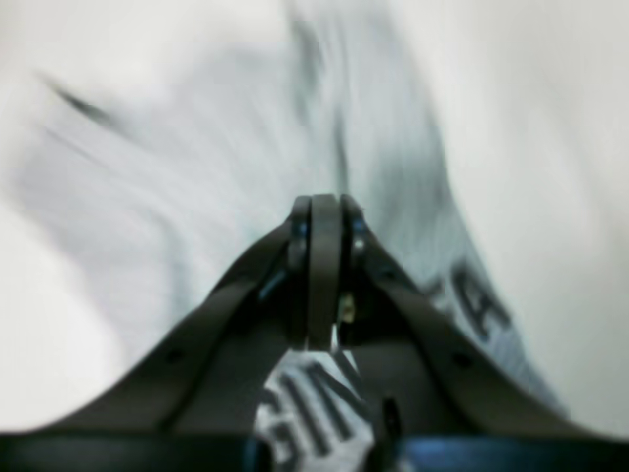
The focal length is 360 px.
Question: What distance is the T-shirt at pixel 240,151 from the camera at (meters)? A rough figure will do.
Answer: It's about 0.22 m away.

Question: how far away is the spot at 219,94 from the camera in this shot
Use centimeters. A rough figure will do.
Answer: That's 23 cm.

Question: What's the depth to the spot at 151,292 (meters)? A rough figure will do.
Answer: It's about 0.22 m away.

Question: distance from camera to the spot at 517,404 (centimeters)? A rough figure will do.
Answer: The depth is 5 cm.

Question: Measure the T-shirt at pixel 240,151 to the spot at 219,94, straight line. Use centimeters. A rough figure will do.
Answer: About 4 cm, straight-line.

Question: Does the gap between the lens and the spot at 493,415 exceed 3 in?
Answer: No

